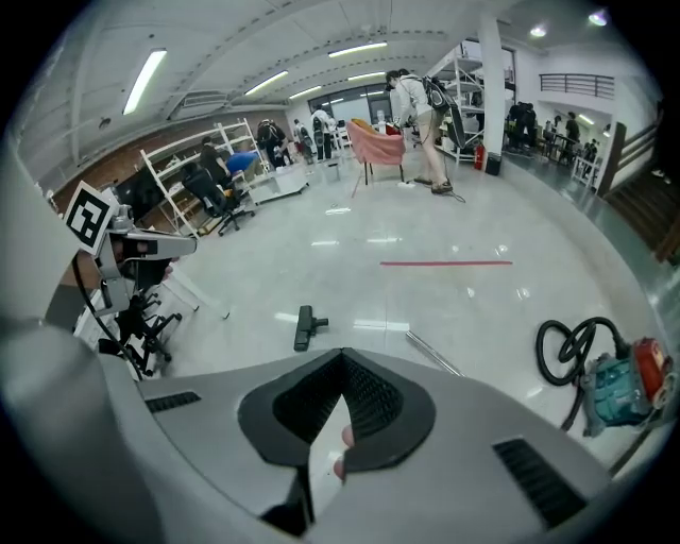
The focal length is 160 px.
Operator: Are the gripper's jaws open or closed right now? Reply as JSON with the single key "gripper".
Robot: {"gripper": "open"}
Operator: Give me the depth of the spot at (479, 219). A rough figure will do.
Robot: 113cm
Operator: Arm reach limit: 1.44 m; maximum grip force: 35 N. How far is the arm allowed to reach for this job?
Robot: The arm's reach limit is 1.44 m.
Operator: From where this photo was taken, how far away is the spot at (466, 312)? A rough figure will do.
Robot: 67cm
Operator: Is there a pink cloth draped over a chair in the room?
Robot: Yes, a chair toward the back has a pink cloth draped over it.
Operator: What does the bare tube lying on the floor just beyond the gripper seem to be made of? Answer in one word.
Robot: Metal
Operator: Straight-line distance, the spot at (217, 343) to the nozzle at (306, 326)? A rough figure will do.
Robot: 69cm
